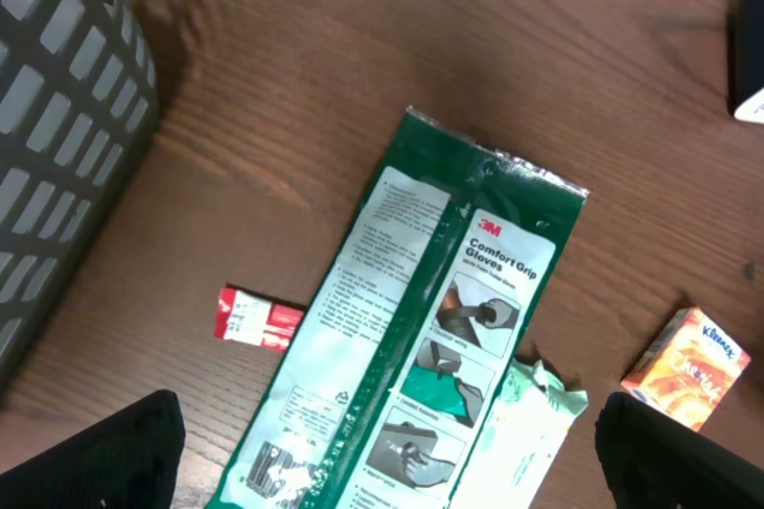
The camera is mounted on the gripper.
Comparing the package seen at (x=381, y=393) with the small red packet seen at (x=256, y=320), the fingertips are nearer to the package.
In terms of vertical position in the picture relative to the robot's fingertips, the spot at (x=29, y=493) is further down.
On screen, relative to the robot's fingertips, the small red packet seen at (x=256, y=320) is higher.
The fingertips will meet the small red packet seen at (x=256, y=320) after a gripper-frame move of 8.7 cm to the left, 10.3 cm down and 18.7 cm forward.
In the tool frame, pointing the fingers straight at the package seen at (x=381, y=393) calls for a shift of 0.3 cm to the left and 13.2 cm down.
